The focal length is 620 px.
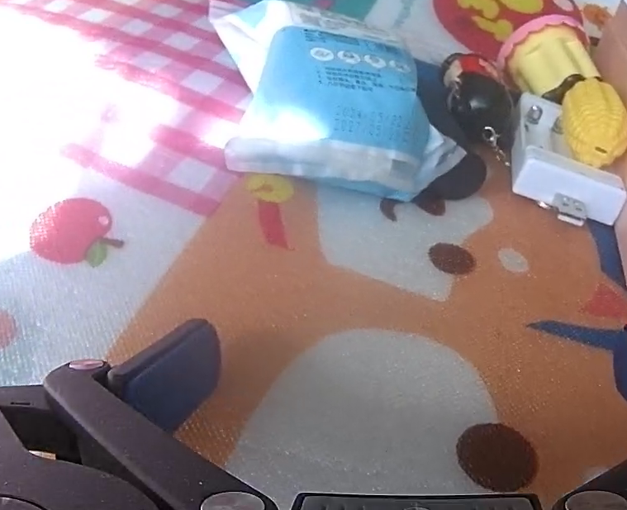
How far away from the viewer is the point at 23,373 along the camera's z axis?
0.150m

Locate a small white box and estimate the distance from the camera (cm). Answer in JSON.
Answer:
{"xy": [566, 166], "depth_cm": 23.7}

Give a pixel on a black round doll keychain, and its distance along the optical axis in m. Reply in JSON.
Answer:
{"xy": [479, 104], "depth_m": 0.266}

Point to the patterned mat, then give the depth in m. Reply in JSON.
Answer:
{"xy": [330, 344], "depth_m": 0.178}

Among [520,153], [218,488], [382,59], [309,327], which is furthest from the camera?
[520,153]

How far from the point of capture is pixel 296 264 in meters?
0.200

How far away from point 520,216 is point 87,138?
17.6 cm

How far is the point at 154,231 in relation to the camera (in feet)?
0.652

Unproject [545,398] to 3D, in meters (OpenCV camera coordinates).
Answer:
(0.067, 0.044, 0.172)

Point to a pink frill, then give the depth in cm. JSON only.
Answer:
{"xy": [540, 25], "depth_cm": 29.3}

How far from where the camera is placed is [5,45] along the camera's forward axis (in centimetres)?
27.0

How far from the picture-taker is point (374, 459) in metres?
0.151

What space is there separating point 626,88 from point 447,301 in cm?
15.7

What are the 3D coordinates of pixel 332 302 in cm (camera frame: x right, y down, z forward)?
(0.6, 1.5, 19.0)

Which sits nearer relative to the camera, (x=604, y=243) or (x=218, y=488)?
(x=218, y=488)

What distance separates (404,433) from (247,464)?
4.2 centimetres

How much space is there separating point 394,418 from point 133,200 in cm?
11.3

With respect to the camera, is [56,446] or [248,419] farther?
[248,419]

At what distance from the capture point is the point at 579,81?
266 millimetres

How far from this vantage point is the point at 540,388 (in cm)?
17.5

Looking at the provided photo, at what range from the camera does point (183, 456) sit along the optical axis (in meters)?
0.077
